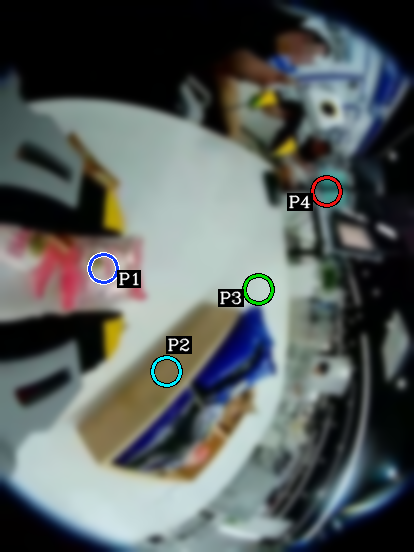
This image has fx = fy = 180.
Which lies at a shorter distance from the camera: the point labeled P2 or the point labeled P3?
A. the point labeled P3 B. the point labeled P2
B
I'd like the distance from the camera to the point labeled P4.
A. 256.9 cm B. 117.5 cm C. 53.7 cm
B
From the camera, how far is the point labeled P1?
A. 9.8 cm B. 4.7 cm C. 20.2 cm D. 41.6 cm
A
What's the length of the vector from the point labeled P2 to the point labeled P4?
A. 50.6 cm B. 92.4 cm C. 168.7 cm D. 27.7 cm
C
